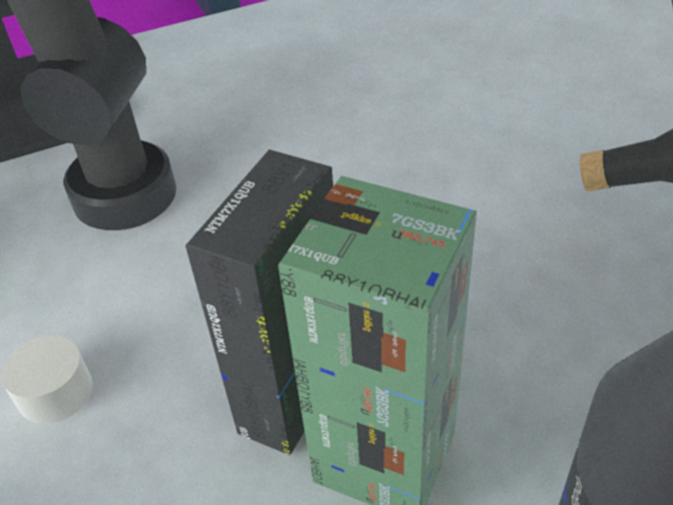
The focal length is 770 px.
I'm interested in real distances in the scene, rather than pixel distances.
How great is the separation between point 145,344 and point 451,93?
40.2 cm

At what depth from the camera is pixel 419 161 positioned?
0.709m

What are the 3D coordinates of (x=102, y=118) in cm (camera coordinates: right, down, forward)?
(-17.4, -10.0, 58.3)

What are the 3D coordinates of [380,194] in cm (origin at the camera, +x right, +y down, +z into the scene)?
(2.1, -2.8, 37.6)

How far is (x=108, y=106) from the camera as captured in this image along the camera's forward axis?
0.575 metres

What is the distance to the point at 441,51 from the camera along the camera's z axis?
0.840 meters

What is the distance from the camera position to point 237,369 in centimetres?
45.5

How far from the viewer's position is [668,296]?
0.580m

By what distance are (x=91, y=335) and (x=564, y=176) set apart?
42.0cm

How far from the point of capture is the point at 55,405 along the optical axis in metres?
0.523

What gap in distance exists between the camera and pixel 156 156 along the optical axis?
26.68 inches

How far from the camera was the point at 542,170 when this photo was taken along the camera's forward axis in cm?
69.1

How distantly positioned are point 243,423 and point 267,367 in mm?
82

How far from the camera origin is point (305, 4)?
3.046ft

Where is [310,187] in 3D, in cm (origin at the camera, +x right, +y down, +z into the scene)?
(-1.4, -3.5, 41.6)
